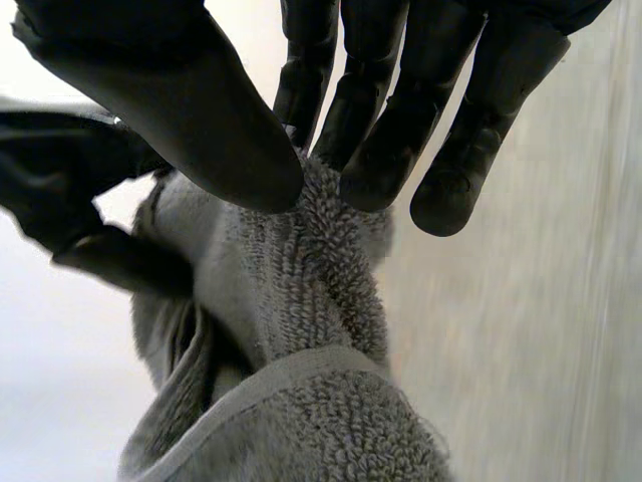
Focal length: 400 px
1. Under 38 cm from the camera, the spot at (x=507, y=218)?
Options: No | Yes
No
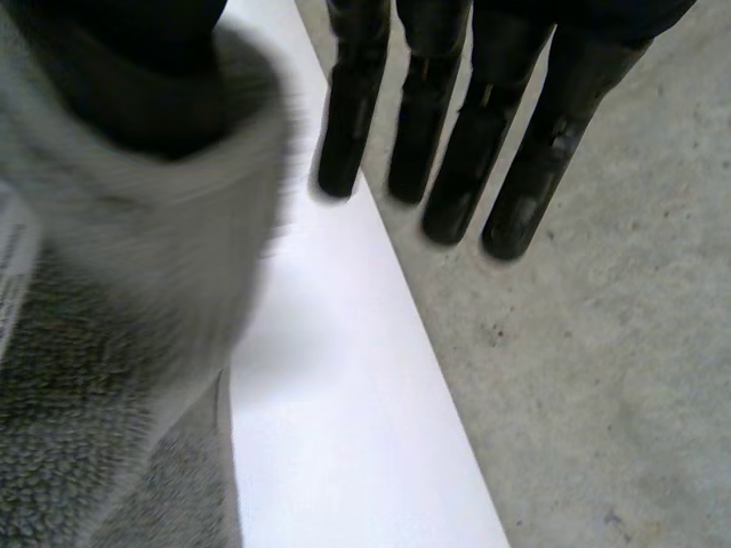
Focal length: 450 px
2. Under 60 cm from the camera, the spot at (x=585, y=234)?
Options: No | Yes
Yes
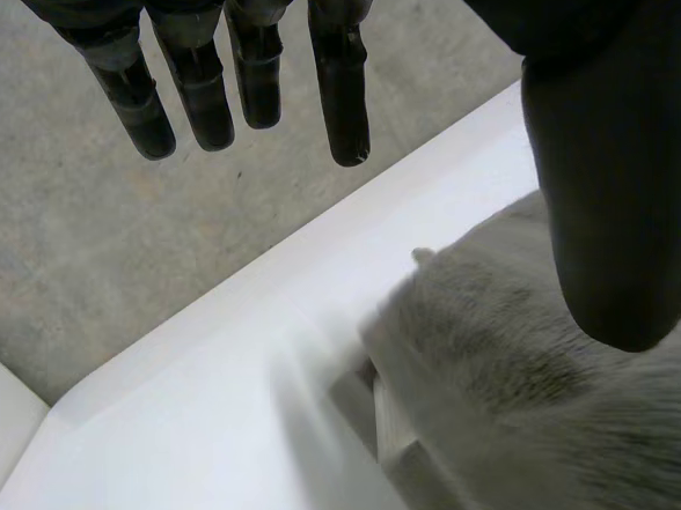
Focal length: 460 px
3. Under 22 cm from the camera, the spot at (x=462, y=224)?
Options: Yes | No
No
